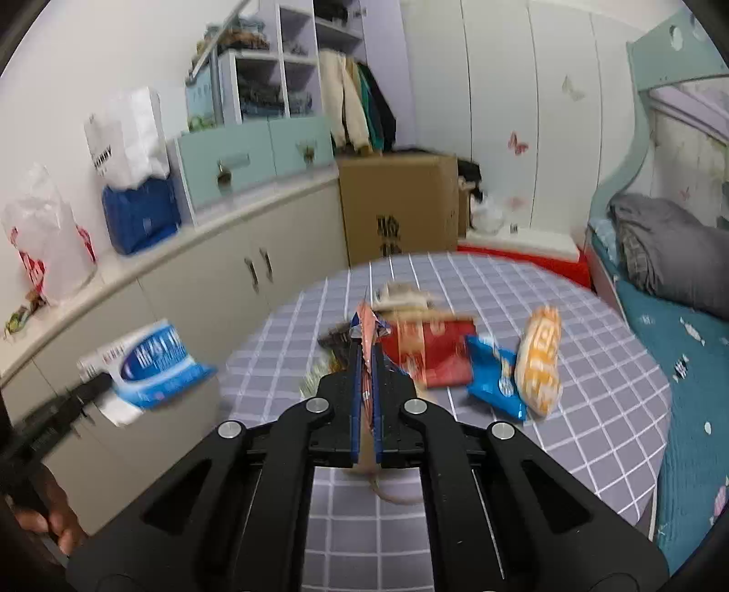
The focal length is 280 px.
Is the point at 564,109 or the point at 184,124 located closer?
the point at 184,124

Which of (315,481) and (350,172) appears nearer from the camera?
(315,481)

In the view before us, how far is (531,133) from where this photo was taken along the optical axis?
3.982 ft

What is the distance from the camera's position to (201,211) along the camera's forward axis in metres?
0.761

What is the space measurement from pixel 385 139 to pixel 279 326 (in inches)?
48.93

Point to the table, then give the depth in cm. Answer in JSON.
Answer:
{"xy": [569, 400], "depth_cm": 22.1}

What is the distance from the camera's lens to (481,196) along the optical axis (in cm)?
141.8

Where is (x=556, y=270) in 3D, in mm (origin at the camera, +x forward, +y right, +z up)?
(1198, 970, 53)

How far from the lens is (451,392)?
0.267 meters

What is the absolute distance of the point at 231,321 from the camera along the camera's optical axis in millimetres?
819

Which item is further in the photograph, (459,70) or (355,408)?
(459,70)

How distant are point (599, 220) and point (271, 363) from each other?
5.660ft

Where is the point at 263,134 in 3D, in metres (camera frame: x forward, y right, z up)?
(0.880, -0.375, 0.536)

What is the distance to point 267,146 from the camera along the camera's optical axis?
36.05 inches

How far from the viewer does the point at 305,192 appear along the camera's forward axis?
1.021 meters

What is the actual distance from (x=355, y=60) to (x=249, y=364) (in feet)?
5.055

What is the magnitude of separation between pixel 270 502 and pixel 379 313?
250mm

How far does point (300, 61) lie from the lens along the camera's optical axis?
942mm
